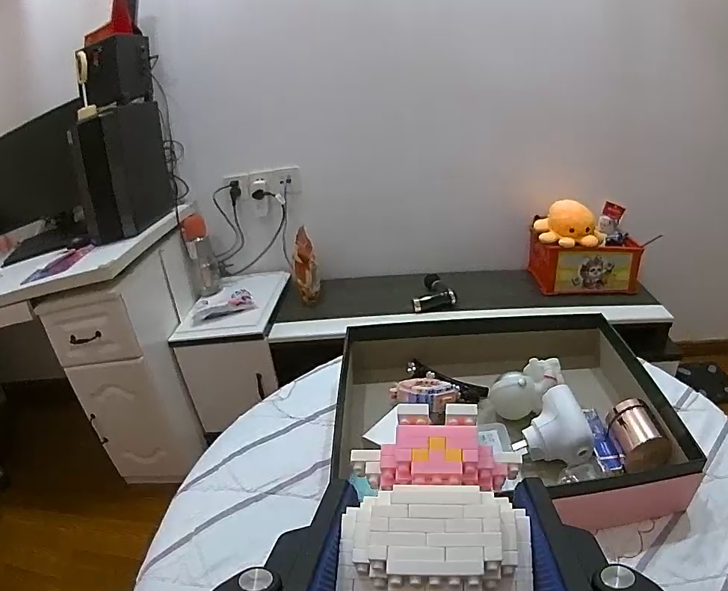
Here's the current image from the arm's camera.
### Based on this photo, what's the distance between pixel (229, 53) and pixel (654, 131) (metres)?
about 1.38 meters

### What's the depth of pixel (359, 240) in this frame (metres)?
about 1.49 meters

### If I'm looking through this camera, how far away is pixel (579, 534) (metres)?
about 0.08 meters

